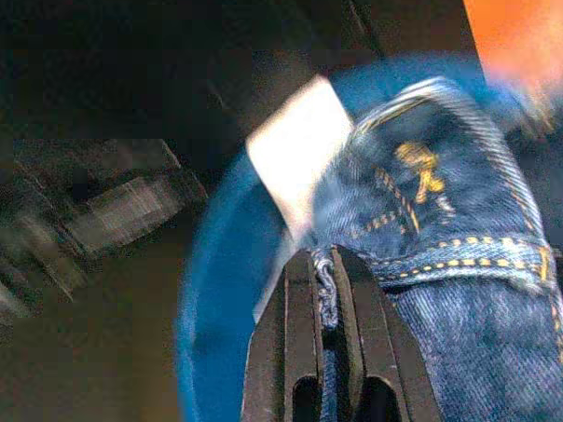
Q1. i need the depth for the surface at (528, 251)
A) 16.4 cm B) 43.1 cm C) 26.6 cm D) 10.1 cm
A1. D

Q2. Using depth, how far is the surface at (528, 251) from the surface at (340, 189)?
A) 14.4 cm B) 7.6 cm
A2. B

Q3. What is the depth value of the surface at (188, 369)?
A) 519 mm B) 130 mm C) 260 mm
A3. C

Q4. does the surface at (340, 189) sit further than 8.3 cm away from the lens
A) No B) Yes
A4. B

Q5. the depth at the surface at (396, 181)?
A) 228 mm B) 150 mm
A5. B

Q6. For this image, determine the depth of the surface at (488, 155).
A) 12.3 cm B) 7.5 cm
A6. A

